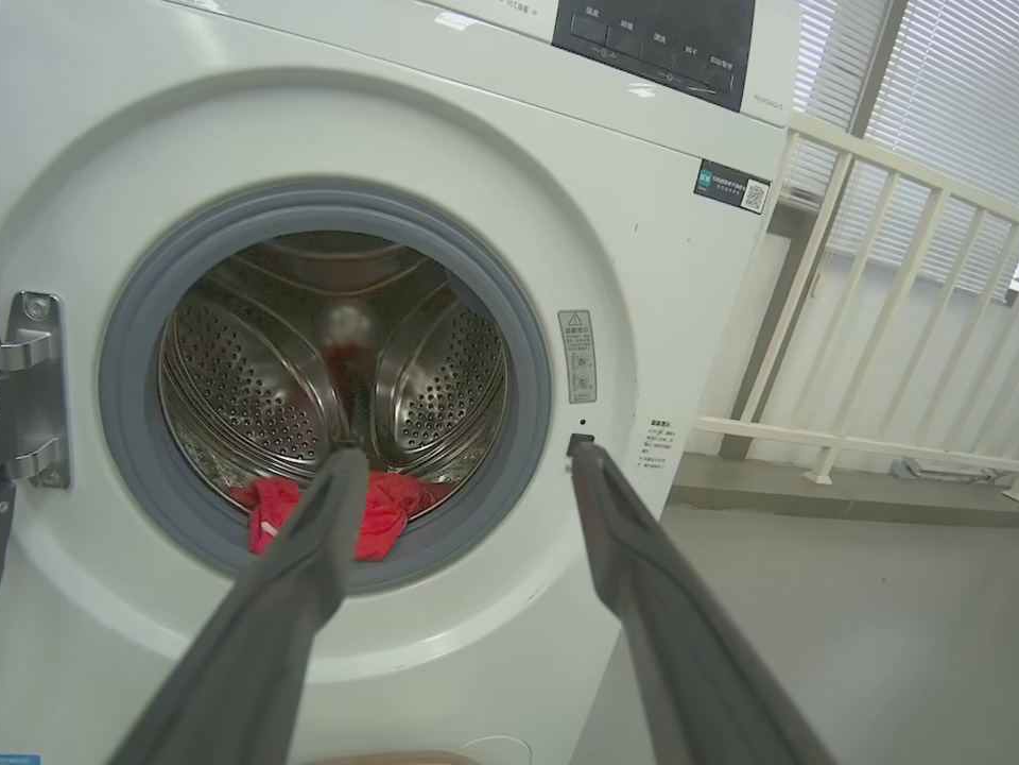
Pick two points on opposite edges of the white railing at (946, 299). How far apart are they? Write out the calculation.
Physical span ~ 90.6 cm
Edges: (881, 454), (991, 195)
Apparent span = sqrt((991 - 881)**2 + (454 - 195)**2) = 281 px
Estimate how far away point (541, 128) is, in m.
0.343
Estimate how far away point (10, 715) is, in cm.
39.3
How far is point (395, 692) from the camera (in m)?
0.476
